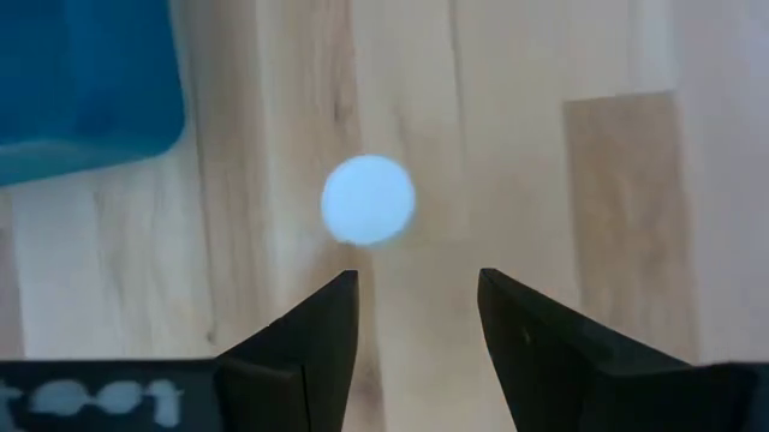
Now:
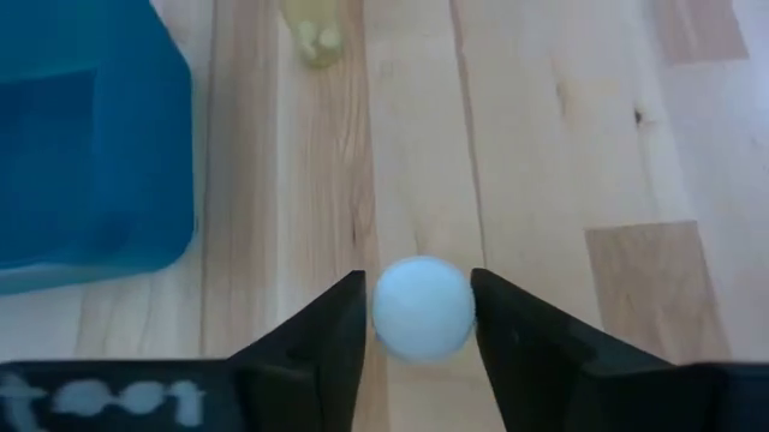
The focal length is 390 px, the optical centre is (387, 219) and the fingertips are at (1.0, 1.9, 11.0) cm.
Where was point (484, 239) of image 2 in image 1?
[463, 120]
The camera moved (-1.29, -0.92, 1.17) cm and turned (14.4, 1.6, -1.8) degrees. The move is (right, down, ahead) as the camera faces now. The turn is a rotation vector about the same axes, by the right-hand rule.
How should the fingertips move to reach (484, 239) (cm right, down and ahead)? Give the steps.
Same point in image 1: (463, 120)
Lens distortion: small
Without the rotation = (463, 120) rotated by (-14.4, -1.6, 1.8) degrees = (451, 222)
Disparity in x = 451 − 484 = -33 px
Pixels from centre = 451 − 387 = 64 px
Depth = (focal length × move right − pixels from centre × move ahead) / disparity = (390 × (-1.29) − 64 × 1.17) / (-33) = (-503.1 − 74.88) / (-33) = -577.98 / (-33) = 17.5 cm
Right of the camera = (x − centre x) × depth / focal length = (484 − 387) × 17.5 / 390 = 4.4 cm
Down from the camera = (y − centre y) × depth / focal length = (239 − 219) × 17.5 / 390 = 0.9 cm
Offset = (right, down, depth) − fingertips = (4.4, 0.9, 17.5) − (1.0, 1.9, 11.0) = (3.4, -1.0, 6.5) cm
Between the fingers? no
